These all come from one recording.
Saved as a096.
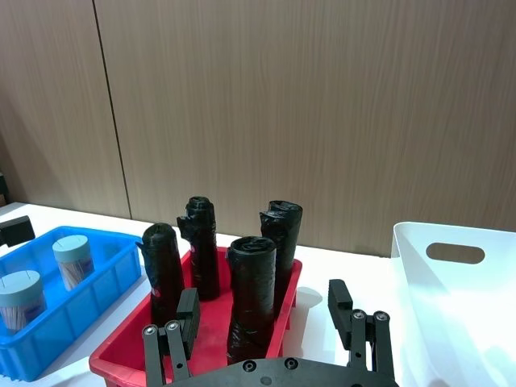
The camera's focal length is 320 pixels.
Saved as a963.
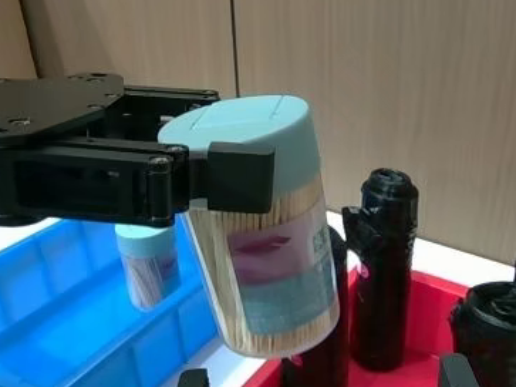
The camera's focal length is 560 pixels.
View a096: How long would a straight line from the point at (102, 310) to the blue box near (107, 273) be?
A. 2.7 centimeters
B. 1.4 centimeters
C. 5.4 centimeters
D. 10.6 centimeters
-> C
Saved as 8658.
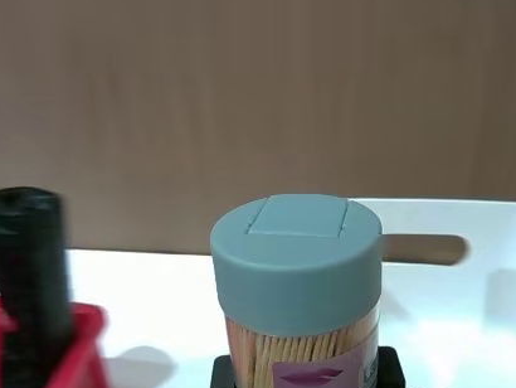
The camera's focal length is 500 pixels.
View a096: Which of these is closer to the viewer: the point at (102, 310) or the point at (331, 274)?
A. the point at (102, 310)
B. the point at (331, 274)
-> A
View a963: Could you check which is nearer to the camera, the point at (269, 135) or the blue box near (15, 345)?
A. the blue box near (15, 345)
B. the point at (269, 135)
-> B
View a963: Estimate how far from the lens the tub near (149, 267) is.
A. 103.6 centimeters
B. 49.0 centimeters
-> B
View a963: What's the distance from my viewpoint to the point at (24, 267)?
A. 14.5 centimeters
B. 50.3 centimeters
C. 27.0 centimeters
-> B
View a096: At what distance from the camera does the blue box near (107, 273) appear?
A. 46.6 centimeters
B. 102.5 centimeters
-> A
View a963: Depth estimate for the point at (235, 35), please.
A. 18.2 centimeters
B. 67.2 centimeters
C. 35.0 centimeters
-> B
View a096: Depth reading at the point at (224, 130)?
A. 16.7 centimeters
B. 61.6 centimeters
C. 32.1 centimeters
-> B
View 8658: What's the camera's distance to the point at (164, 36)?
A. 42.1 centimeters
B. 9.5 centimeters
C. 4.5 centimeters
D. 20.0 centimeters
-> A
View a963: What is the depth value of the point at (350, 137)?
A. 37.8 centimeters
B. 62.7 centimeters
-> B
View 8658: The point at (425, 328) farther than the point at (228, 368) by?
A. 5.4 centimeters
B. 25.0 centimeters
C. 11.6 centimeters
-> B
